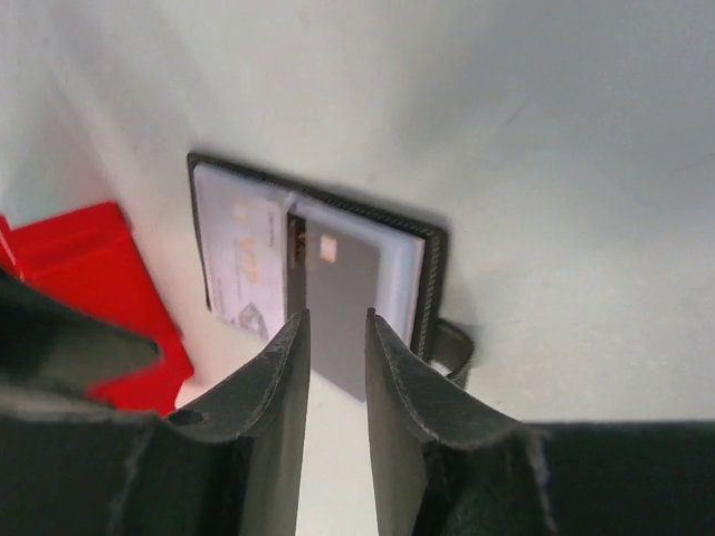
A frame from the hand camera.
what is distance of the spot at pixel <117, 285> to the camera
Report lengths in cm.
33.6 cm or so.
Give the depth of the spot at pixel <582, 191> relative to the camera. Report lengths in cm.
Maybe 15.0 cm.
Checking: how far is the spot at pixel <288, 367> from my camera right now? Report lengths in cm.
Depth: 9.7 cm.
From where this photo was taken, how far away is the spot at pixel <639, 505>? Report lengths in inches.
It's 1.2 in away.
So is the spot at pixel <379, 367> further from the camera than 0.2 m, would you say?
no
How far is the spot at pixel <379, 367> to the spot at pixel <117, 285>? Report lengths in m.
It comes to 0.294 m.
